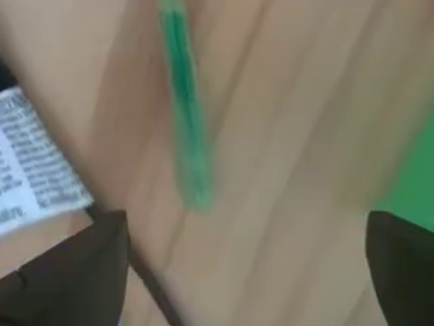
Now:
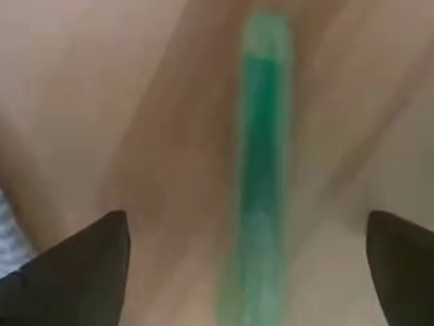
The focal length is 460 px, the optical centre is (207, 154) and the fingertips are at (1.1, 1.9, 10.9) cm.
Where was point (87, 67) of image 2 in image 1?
[79, 33]
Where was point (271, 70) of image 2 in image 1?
[176, 18]
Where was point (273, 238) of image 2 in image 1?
[198, 121]
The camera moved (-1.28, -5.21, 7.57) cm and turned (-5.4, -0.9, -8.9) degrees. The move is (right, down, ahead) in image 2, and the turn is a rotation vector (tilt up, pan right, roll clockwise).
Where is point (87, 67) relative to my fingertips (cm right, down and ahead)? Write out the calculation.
Same point in image 1: (79, 33)
Lens distortion: small
With the camera's turn undone = (79, 33) rotated by (5.4, 0.9, 8.9) degrees = (107, -33)
Shift in y = -33 - 67 = -100 px
Pixels from centre = -33 - 154 = -187 px
Depth = (focal length * move down - pixels from centre * move ahead) / shift = (460 * (-5.21) - (-187) * 7.57) / (-100) = (-2396.6 - (-1415.59)) / (-100) = -981.01 / (-100) = 9.8 cm
Right of the camera = (x - centre x) * depth / focal length = (87 - 207) * 9.8 / 460 = -2.6 cm
Down from the camera = (y - centre y) * depth / focal length = (67 - 154) * 9.8 / 460 = -1.9 cm
Offset = (right, down, depth) - fingertips = (-2.6, -1.9, 9.8) - (1.1, 1.9, 10.9) = (-3.7, -3.8, -1.1) cm
Is that point where the fingertips would close? no
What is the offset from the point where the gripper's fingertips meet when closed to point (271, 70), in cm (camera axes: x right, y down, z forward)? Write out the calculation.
Same point in image 1: (176, 18)
Lens distortion: small
With the camera's turn undone = (176, 18) rotated by (5.4, 0.9, 8.9) degrees = (208, -33)
Shift in y = -33 - 70 = -103 px
Pixels from centre = -33 - 154 = -187 px
Depth = (focal length * move down - pixels from centre * move ahead) / shift = (460 * (-5.21) - (-187) * 7.57) / (-103) = (-2396.6 - (-1415.59)) / (-103) = -981.01 / (-103) = 9.5 cm
Right of the camera = (x - centre x) * depth / focal length = (271 - 207) * 9.5 / 460 = 1.3 cm
Down from the camera = (y - centre y) * depth / focal length = (70 - 154) * 9.5 / 460 = -1.7 cm
Offset = (right, down, depth) - fingertips = (1.3, -1.7, 9.5) - (1.1, 1.9, 10.9) = (0.2, -3.6, -1.4) cm
Is that point where the fingertips would close? no
